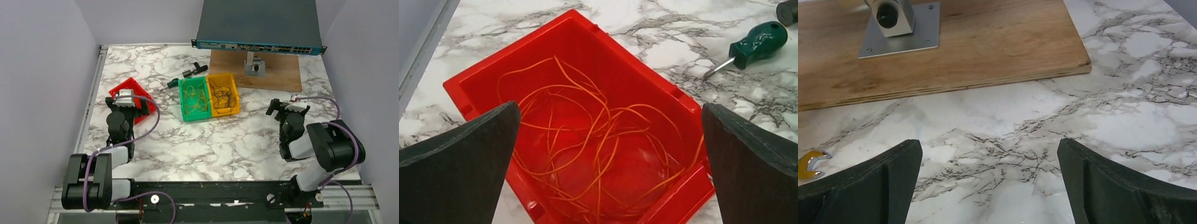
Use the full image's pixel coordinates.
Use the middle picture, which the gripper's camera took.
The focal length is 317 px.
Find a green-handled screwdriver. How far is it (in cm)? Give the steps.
Location: (758, 44)
Edge pixels: (736, 42), (752, 63)
Apparent size = √((752 − 736)² + (63 − 42)²) = 26 px
Real size ≈ 2.6 cm
Distance = focal length × real size / apparent size = 317 × 2.6 / 26 = 31.7 cm
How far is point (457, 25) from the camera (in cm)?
38.4
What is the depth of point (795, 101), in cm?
29.9
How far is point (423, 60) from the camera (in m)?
0.37
